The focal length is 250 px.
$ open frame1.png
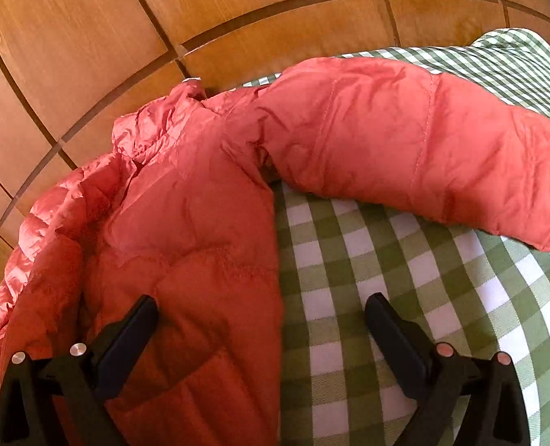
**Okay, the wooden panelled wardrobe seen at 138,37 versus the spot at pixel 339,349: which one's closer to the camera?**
spot at pixel 339,349

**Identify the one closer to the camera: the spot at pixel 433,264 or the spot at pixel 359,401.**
spot at pixel 359,401

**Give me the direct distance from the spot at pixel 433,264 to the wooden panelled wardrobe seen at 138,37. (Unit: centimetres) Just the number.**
53.4

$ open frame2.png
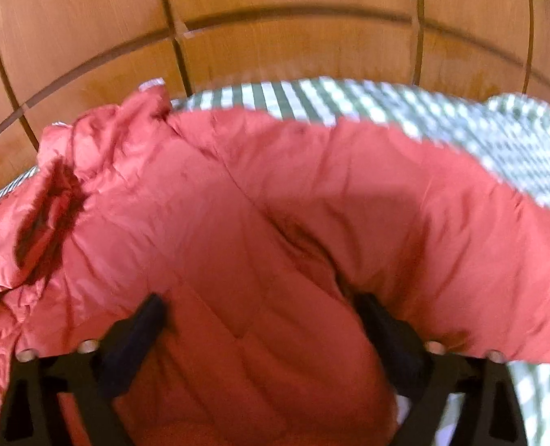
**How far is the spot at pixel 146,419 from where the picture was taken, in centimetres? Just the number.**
6.6

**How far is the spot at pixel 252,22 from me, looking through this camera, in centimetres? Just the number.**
26.8

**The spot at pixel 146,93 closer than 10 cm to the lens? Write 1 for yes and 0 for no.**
0

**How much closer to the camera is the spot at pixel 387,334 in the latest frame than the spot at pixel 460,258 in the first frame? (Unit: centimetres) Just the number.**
3.5

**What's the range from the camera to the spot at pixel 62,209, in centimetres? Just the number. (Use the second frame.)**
15.1

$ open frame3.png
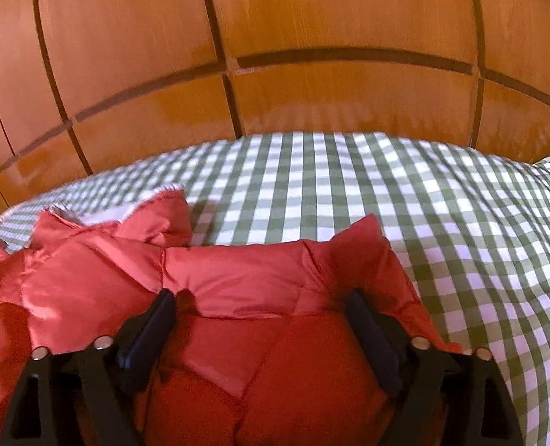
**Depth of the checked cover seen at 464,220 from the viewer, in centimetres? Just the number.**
22.0

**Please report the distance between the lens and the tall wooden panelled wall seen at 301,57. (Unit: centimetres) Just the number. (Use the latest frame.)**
33.0

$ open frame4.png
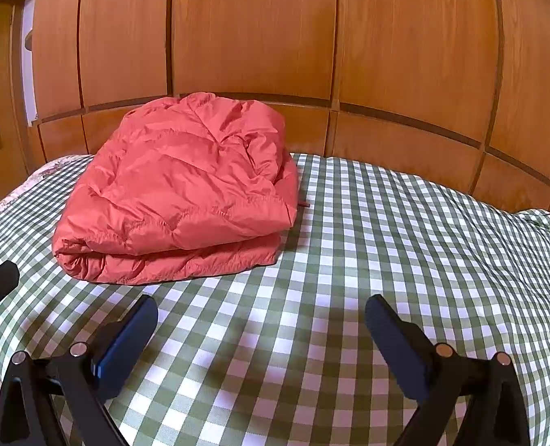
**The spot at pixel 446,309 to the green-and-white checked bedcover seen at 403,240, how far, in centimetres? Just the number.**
11.5

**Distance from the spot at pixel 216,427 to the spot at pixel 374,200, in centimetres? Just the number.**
37.3

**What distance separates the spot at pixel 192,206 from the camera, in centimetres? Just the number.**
19.6

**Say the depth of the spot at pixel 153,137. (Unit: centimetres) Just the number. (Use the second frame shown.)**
20.2

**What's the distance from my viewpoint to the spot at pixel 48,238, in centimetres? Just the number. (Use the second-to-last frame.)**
20.0

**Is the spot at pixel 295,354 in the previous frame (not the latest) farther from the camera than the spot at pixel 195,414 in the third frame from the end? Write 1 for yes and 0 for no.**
1

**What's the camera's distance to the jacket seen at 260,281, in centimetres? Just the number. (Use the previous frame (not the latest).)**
12.6

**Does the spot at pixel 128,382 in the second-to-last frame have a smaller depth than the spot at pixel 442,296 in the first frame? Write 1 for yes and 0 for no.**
1

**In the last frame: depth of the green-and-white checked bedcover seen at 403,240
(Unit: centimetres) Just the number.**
30.3

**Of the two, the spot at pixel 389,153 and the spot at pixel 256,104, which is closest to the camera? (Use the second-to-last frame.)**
spot at pixel 389,153

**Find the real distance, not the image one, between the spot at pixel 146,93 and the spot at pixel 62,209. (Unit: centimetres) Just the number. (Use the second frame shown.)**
15.0

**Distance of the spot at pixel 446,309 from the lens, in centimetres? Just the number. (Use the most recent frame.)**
21.1

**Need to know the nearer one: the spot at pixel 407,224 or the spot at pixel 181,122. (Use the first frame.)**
spot at pixel 407,224

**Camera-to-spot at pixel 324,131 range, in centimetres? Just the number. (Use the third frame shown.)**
40.4

